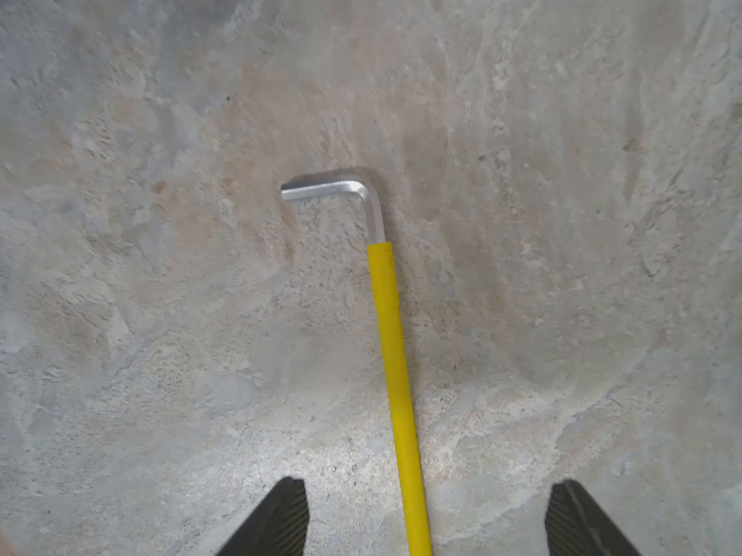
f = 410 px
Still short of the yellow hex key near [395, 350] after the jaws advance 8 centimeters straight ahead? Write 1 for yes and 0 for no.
0
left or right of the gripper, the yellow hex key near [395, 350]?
left
